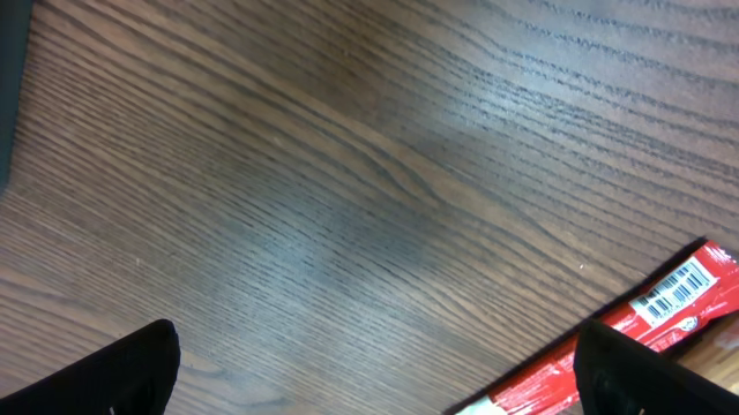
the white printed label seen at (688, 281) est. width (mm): 15
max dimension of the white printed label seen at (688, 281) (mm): 33
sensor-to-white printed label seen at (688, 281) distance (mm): 163
